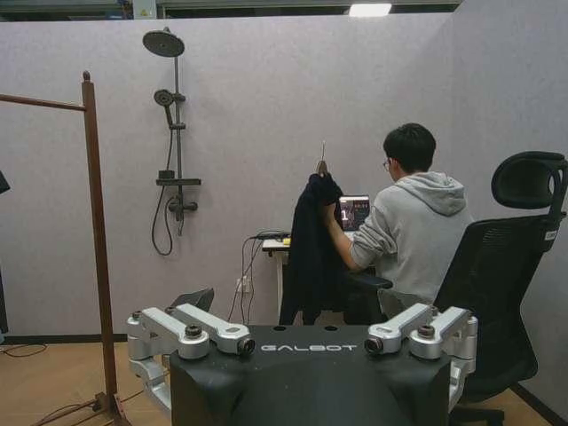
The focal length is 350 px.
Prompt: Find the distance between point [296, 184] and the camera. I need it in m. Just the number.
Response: 2.25

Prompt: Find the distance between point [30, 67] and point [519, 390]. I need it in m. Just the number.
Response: 3.33

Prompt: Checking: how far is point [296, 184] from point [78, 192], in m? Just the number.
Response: 1.44

